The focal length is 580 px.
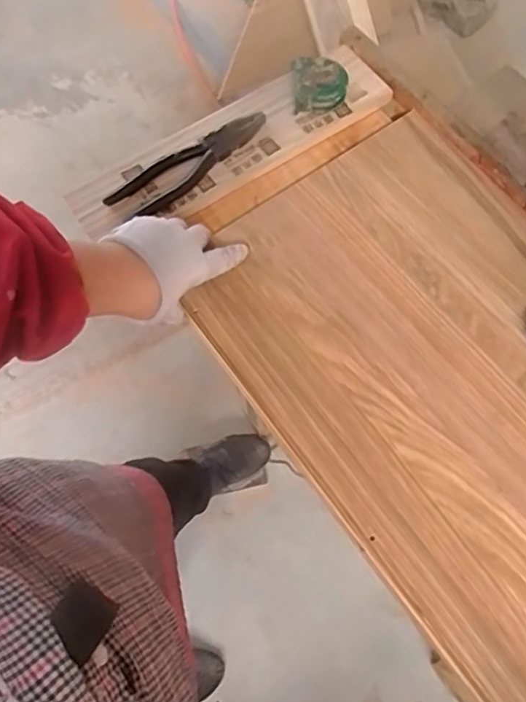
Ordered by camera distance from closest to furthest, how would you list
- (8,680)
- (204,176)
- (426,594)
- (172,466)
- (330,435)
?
(8,680), (426,594), (330,435), (204,176), (172,466)

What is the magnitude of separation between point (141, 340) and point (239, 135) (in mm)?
883

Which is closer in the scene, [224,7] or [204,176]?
[204,176]

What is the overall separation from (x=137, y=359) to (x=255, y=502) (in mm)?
447

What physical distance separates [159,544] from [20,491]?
247 millimetres

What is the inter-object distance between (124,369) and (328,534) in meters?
0.61

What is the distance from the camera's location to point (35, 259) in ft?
1.21

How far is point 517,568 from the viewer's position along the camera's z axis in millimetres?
460

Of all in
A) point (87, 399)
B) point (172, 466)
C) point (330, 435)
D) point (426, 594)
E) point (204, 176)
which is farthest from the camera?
point (87, 399)

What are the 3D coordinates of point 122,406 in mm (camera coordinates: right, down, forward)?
(-330, 130, 1379)

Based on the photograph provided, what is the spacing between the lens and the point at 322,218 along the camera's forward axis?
0.58 metres

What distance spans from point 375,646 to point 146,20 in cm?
157.4

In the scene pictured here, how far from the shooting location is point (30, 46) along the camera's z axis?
4.956ft

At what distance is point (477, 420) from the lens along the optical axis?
504mm

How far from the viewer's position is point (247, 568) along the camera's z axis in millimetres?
1236

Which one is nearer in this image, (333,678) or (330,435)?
(330,435)

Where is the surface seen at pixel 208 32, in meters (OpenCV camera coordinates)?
(-0.138, -0.808, 1.460)

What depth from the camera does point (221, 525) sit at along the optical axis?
1259 millimetres

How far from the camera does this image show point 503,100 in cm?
77.1

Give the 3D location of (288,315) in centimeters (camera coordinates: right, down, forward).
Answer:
(2.4, -3.4, 54.6)

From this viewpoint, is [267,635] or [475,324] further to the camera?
[267,635]

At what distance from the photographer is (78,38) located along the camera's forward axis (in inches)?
59.00

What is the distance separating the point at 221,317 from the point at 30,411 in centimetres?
99.7
